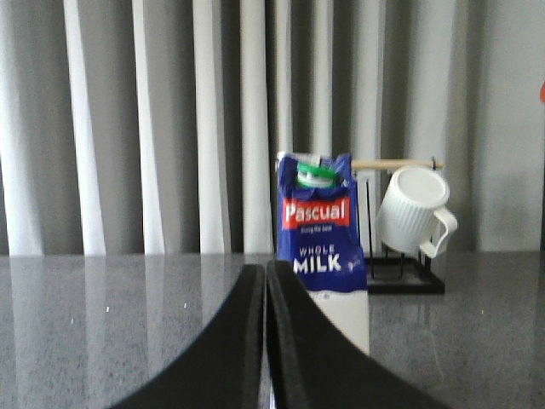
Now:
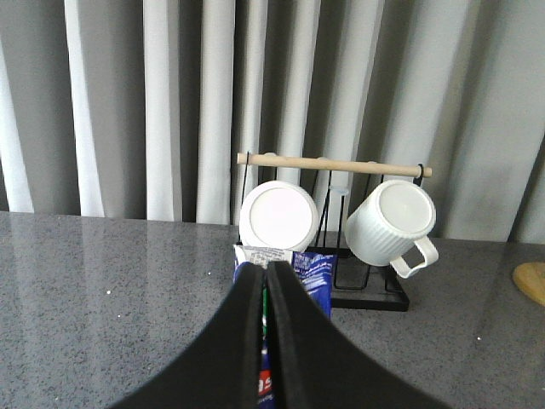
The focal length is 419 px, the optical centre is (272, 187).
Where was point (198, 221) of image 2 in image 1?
[246, 252]
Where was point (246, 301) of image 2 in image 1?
on the gripper
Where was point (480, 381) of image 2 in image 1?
[520, 332]
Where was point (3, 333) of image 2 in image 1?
[89, 316]
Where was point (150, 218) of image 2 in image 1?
[203, 251]
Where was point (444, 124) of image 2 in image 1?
[455, 145]
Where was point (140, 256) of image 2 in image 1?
[197, 271]
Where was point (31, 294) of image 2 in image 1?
[109, 295]
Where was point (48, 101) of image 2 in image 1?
[121, 158]
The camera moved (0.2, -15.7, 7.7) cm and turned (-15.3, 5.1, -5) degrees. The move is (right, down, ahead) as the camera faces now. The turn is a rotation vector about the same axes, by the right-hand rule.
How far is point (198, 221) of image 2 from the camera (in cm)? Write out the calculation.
In image 1: (246, 252)
Lens distortion: small
Corrected for the turn = (246, 252) rotated by (15.3, -5.1, 5) degrees = (208, 135)
Shift in y = 135 − 221 = -86 px
Pixels from centre = 135 − 187 = -52 px
Depth = (focal length × move down − pixels from centre × move ahead) ÷ shift = (419 × (-15.7) − (-52) × 7.7) ÷ (-86) = (-6578.3 − (-400.4)) ÷ (-86) = -6177.9 ÷ (-86) = 71.8 cm
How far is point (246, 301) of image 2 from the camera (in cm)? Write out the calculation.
In image 1: it moves with the camera, so can't triangulate
Depth by eye ≈ 9.1 cm
